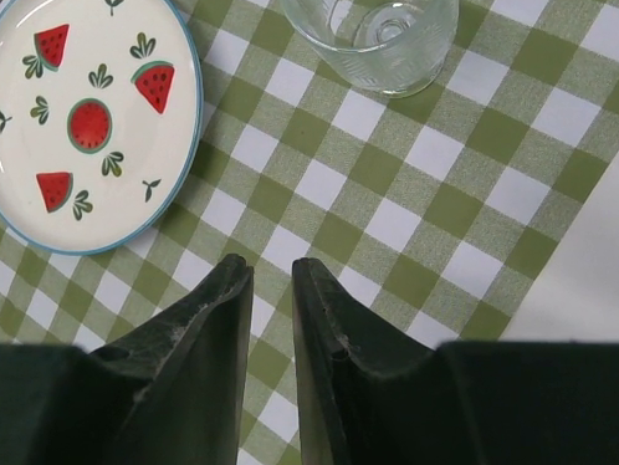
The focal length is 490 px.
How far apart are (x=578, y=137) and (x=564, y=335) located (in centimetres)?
10.5

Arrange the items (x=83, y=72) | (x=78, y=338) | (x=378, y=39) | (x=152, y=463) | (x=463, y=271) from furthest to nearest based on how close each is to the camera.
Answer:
(x=78, y=338)
(x=83, y=72)
(x=463, y=271)
(x=378, y=39)
(x=152, y=463)

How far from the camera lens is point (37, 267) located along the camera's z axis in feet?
1.215

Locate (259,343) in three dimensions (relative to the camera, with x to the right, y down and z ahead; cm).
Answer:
(-3.3, 7.2, 32.1)

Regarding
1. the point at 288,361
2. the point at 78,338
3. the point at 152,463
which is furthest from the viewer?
the point at 78,338

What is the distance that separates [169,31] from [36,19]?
0.119 m

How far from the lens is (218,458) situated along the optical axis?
0.082 meters

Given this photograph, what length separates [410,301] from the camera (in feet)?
0.957

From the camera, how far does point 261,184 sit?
1.027 feet

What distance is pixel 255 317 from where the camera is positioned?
0.320 metres

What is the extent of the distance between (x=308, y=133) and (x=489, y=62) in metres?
0.110

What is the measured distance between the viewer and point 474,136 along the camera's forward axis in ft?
0.905

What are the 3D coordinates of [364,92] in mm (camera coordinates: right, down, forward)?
(33, -84, 292)

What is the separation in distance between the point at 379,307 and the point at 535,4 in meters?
0.189

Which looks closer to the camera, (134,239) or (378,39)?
(378,39)

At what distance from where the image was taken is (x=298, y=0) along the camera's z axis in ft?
0.650

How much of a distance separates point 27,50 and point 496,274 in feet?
1.199

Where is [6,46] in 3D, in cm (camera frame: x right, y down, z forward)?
(-23.4, -14.3, 35.2)

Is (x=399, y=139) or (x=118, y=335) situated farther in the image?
(x=118, y=335)

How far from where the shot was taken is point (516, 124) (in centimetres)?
27.0

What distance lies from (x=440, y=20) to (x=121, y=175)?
240 mm

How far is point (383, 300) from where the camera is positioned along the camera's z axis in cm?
29.6

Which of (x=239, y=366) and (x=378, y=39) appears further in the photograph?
(x=378, y=39)
